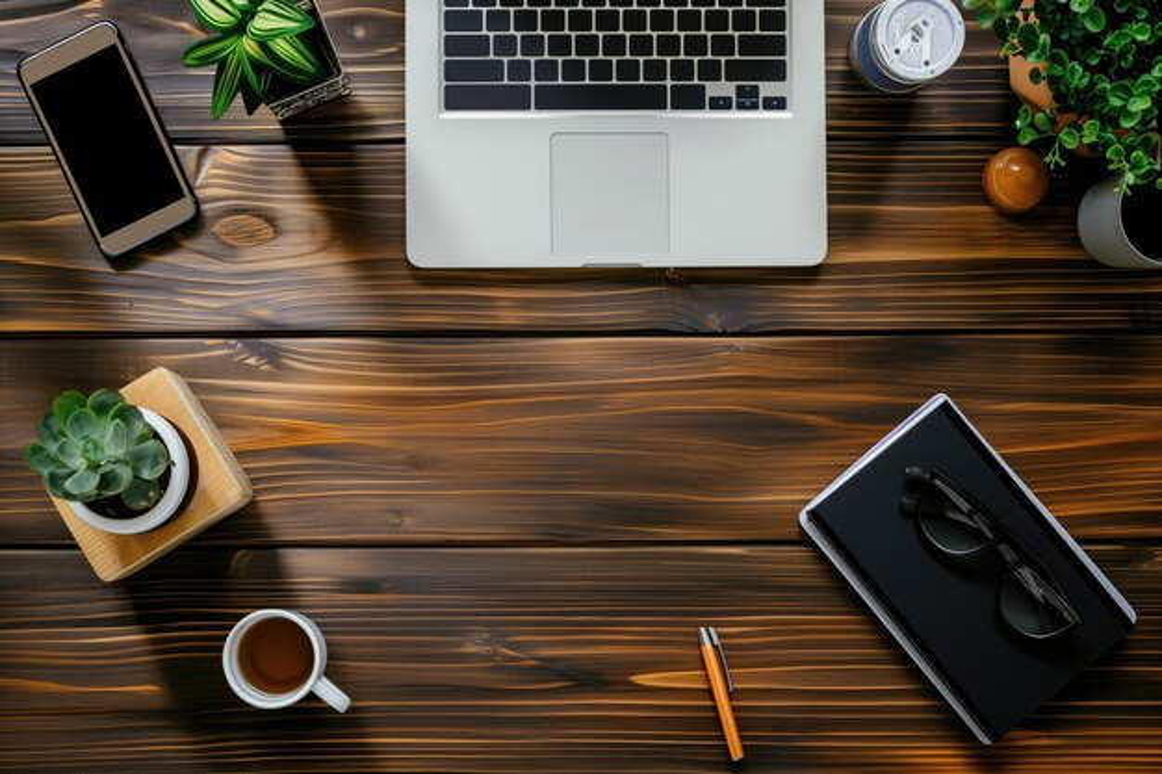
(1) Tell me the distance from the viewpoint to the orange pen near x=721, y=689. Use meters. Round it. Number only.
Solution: 1.01
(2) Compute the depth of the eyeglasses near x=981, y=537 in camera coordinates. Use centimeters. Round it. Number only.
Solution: 101
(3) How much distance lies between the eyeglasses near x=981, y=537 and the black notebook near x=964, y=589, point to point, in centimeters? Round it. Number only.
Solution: 4
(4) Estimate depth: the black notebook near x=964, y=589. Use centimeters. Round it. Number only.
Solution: 101
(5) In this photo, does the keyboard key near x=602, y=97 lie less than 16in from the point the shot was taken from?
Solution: no
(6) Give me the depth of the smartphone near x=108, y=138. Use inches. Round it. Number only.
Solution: 40
